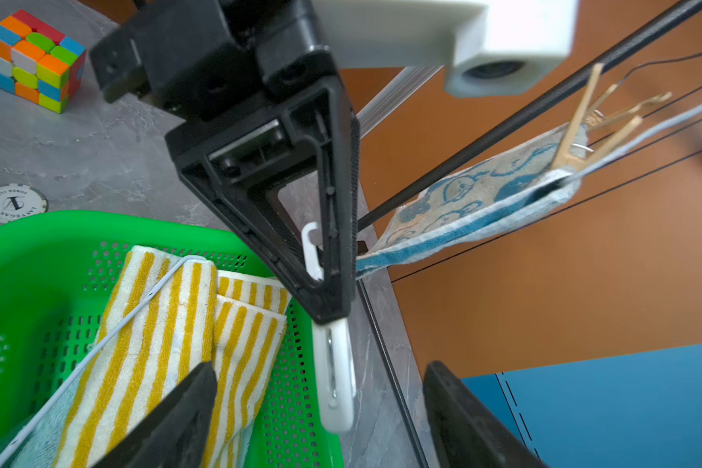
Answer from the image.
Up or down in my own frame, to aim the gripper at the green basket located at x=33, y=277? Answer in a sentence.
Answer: Move down.
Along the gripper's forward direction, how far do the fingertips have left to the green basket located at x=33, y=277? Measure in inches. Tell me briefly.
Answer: Looks like 3.6 inches.
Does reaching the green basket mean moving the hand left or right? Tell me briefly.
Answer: Left.
